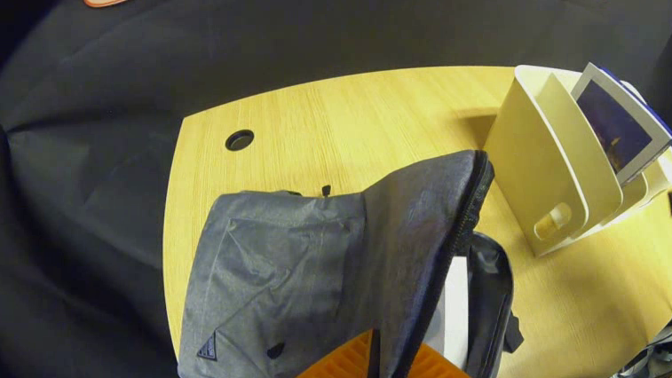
Question: Estimate how far the surface at 546,153 lies from the surface at 218,132 in the physical scene. Reply in plain English.
Answer: The vector from the surface at 218,132 to the surface at 546,153 has a length of 53.4 cm.

Question: Say whether the surface at 218,132 is located less than 120 cm from the camera that shot this. Yes or no?
Answer: Yes.

Question: I'd like to know the distance between the surface at 312,81 and the surface at 598,254. Reply in plain English.
Answer: Measured in 3D, the distance from the surface at 312,81 to the surface at 598,254 is 64.8 cm.

Question: How far is the surface at 430,46 located from the surface at 193,327? Reply in plain English.
Answer: The 3D distance between the surface at 430,46 and the surface at 193,327 comes to 67.8 cm.

Question: What's the depth to the surface at 312,81? Reply in plain English.
Answer: Seen from the camera, the surface at 312,81 lies at a depth of 55.0 cm.

Question: What depth does the camera see the surface at 546,153 at? Reply in plain English.
Answer: The surface at 546,153 has a depth from the camera of 25.8 cm.

